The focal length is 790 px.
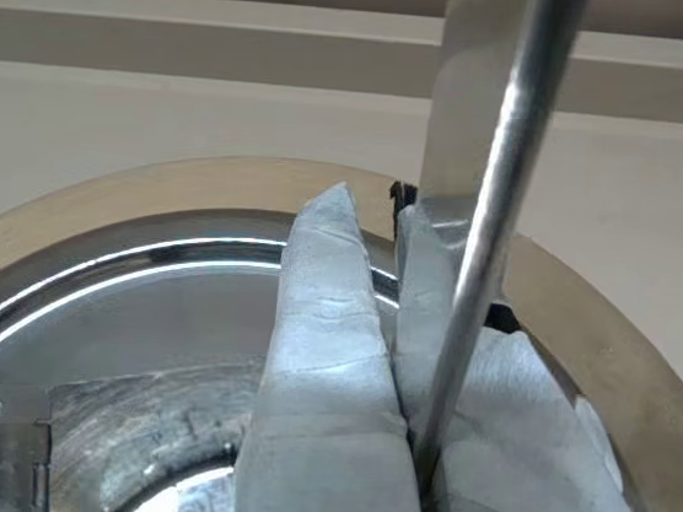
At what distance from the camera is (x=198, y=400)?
0.238 m

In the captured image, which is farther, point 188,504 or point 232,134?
point 232,134

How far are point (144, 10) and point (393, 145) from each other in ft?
0.358

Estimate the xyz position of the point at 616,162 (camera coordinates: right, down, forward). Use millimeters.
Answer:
(106, -36, 308)

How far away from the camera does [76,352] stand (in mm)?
246

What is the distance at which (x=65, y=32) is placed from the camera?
30.7 centimetres

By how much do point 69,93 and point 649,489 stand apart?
25.1cm

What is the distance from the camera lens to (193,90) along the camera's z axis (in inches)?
12.45

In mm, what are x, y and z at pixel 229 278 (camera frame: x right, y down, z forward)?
(-37, 7, 260)

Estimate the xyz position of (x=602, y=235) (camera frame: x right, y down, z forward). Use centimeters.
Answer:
(9.5, -0.8, 29.0)

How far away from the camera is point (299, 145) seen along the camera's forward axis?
303mm

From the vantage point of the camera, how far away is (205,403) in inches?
9.36

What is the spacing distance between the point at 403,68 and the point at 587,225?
9.2 centimetres

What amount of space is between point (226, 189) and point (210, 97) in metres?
0.059

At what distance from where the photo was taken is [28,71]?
318 millimetres

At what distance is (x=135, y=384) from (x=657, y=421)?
0.160m

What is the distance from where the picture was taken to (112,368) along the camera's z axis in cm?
24.6

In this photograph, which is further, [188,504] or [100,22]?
[100,22]

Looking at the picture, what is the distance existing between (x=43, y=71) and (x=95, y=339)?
13.0 centimetres

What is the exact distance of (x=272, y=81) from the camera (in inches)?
12.50
